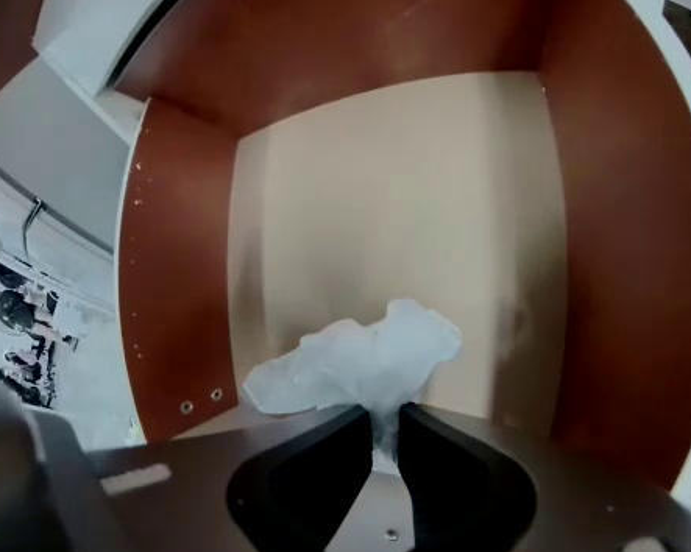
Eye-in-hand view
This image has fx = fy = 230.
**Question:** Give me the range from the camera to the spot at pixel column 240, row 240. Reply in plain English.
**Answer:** 21.8cm or so.

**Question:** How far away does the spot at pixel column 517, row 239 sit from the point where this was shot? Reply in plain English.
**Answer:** 12.0cm or so.

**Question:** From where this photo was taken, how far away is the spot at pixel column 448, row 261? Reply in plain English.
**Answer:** Depth: 13.9cm.

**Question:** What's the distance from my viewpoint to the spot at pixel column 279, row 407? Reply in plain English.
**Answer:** Maybe 11.9cm.

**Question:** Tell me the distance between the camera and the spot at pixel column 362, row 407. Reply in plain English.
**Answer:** The depth is 10.0cm.

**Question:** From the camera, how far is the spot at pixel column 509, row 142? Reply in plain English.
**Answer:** Around 12.1cm.

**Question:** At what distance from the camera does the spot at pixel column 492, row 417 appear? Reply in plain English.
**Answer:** The depth is 12.3cm.

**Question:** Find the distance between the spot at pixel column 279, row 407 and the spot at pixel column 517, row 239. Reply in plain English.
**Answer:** ~17.1cm

